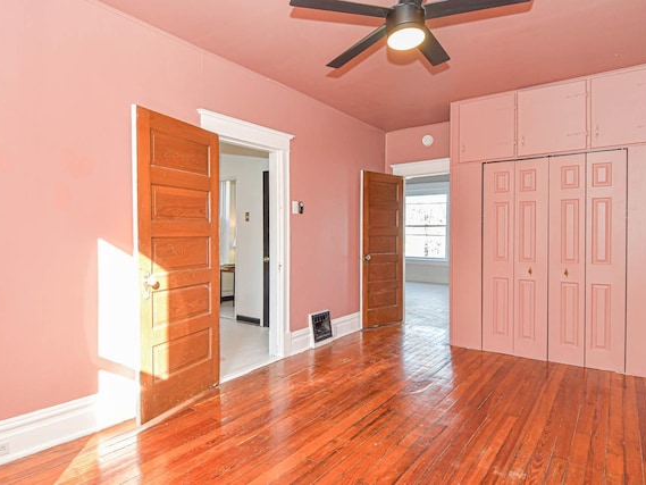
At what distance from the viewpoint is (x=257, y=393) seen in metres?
3.22

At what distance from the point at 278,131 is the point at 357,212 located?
1.73 metres

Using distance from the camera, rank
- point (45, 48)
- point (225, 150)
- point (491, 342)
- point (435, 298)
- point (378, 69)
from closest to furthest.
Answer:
point (45, 48)
point (378, 69)
point (491, 342)
point (225, 150)
point (435, 298)

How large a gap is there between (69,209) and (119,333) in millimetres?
899

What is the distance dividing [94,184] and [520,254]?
13.2 ft

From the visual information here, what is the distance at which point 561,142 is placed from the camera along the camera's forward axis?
4018 mm

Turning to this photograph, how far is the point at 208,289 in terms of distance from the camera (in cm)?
323

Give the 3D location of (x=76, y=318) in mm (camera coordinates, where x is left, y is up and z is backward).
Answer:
(1579, -487, -2517)

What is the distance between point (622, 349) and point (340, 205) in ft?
10.6

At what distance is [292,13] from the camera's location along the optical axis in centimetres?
274

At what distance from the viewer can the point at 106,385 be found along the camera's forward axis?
8.74 ft

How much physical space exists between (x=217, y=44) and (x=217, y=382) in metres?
2.78

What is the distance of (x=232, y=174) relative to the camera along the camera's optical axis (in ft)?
20.2

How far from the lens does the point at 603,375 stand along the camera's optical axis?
372 centimetres

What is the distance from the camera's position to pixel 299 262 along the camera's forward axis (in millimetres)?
4398

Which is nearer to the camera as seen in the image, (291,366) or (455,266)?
(291,366)

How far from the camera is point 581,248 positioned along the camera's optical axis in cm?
397

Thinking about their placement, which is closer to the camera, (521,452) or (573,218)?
(521,452)

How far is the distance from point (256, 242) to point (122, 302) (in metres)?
3.05

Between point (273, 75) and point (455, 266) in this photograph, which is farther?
point (455, 266)

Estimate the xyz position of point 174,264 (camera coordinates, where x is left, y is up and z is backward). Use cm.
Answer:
(110, -16, -291)

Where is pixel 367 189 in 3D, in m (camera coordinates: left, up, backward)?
(-0.59, 0.72, -5.35)

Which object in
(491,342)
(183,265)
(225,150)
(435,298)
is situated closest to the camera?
(183,265)
